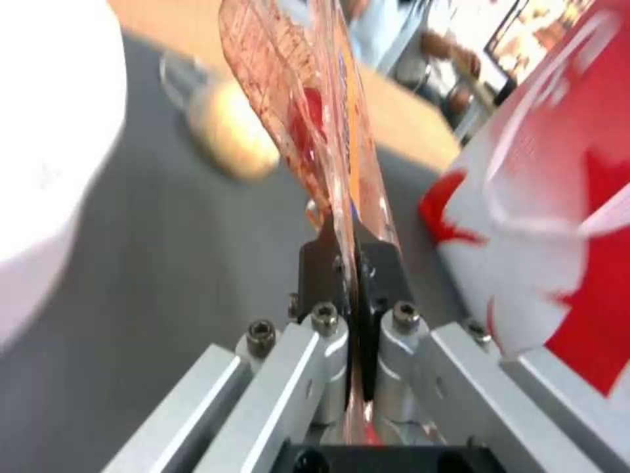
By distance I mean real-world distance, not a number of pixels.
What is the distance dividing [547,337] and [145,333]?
35.6 centimetres

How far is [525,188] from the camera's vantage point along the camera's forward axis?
13.83 inches

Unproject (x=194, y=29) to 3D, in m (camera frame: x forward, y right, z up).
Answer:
(0.455, -0.170, 0.222)

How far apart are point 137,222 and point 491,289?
1.210 ft

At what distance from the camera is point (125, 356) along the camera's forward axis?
0.192 metres

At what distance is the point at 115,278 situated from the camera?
21.3 cm

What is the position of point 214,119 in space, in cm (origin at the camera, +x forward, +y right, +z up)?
(29.7, -9.2, 8.2)

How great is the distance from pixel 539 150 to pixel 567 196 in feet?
0.169

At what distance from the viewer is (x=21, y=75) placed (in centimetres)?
20.1

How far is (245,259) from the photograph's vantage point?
27.7 cm

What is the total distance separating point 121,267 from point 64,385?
6.6 cm

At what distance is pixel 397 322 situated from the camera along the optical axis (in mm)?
95

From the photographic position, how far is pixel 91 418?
169 millimetres

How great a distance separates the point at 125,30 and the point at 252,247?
26.0cm

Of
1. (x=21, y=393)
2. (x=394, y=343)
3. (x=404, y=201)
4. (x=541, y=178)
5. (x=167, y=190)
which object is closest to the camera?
(x=394, y=343)

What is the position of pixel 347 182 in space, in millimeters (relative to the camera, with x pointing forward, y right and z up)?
(136, 14, 18)

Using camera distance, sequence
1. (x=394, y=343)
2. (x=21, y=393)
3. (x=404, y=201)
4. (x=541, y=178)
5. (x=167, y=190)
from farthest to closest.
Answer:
(x=404, y=201) > (x=541, y=178) > (x=167, y=190) > (x=21, y=393) > (x=394, y=343)

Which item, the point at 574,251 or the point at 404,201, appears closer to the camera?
the point at 574,251

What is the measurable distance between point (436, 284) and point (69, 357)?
0.384 metres

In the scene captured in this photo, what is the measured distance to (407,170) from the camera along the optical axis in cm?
58.6

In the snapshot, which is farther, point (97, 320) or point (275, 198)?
point (275, 198)

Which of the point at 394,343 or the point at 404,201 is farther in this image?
the point at 404,201

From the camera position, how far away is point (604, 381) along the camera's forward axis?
0.268m
